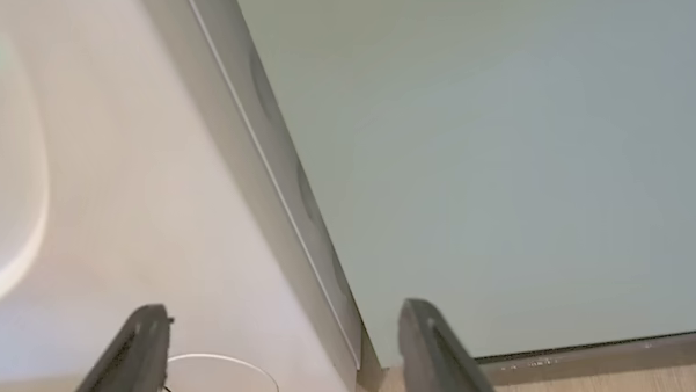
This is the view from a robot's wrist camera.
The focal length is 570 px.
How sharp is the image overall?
Rather soft and slightly blurry.
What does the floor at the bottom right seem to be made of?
It seems to be light wood or a wood-look material.
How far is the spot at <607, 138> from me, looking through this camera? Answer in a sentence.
The camera's distance to the spot at <607, 138> comes out to 310 mm.
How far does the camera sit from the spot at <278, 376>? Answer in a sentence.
The camera sees the spot at <278, 376> at a depth of 463 mm.
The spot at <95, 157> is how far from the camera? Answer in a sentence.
The image puts the spot at <95, 157> at a depth of 303 mm.
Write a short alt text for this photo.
Two dark gripper fingers point toward a white surface beside a large pale green-grey panel.
